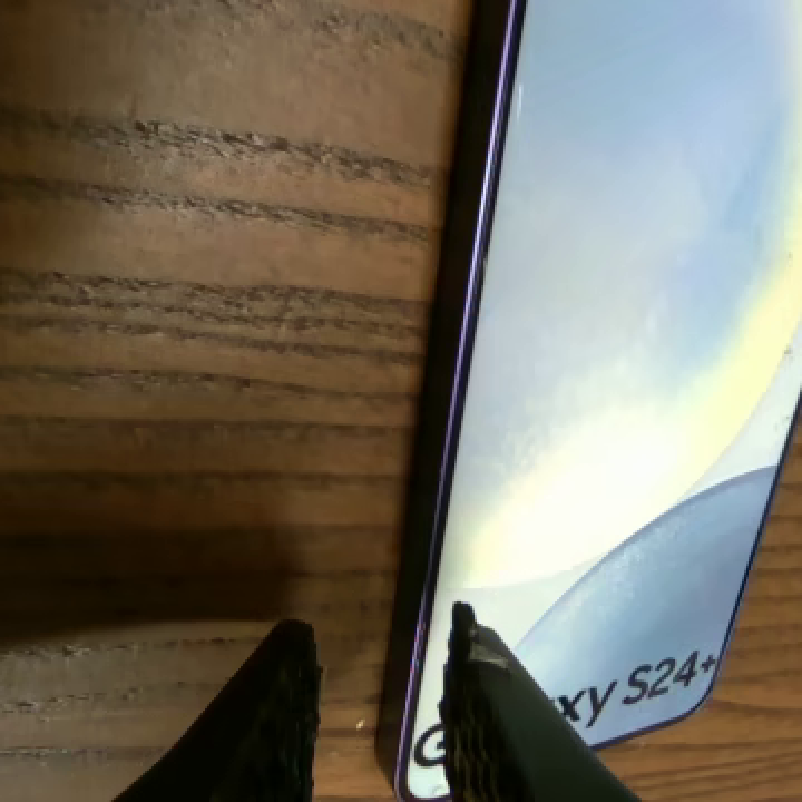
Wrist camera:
What left-right and up-down translation of the end effector aligns it with the phone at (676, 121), leaving depth alone? A rough figure will do. right by 39 mm, up by 64 mm
How far does the hand need to go straight ahead to be even with the phone? A rough figure will do. 33 mm
